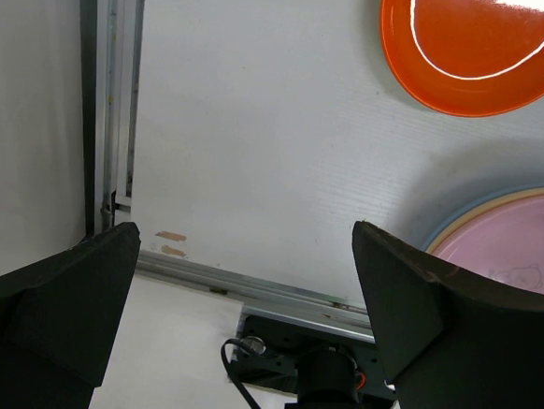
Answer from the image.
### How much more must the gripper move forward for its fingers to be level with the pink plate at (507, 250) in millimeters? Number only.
85

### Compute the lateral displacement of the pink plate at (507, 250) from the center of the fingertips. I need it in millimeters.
238 right

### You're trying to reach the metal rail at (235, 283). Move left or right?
left

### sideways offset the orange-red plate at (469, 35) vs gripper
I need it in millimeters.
162 right

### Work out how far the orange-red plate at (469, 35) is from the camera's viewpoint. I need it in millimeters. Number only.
264

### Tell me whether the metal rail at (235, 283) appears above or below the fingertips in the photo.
below

